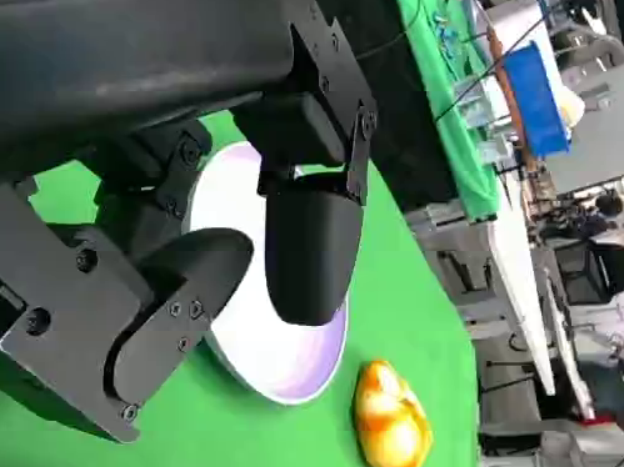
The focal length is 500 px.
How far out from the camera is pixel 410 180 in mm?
1046

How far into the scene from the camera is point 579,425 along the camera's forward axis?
8.423 ft

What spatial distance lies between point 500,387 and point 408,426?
11.593 ft

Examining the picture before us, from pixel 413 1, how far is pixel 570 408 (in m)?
2.537

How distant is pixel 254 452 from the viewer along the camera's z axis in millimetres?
323

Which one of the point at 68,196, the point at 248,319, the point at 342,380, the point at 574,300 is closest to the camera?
the point at 68,196

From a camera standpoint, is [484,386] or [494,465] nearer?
[494,465]

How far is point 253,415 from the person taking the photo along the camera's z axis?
332 mm

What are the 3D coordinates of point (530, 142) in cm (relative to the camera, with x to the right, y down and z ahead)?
(46.4, -19.4, 104.3)

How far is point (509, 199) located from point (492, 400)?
2541 millimetres

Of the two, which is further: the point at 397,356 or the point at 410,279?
the point at 410,279

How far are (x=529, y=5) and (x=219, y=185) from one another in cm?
204.1

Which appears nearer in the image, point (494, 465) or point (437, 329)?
point (437, 329)

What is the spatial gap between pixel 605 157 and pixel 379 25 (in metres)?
0.792

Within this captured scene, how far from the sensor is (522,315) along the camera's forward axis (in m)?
1.205

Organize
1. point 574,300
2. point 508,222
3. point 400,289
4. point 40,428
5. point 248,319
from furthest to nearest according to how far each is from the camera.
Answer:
point 574,300
point 508,222
point 400,289
point 248,319
point 40,428

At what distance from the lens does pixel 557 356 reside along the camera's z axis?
8.306 ft

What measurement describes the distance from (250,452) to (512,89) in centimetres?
92.0

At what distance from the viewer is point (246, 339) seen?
34.1 centimetres

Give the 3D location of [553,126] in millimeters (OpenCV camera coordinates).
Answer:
(498, -222, 1013)

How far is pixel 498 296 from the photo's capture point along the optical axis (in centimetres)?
120.2

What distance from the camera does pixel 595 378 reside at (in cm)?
277.1

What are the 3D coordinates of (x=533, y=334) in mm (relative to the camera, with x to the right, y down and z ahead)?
(565, 258, 1276)
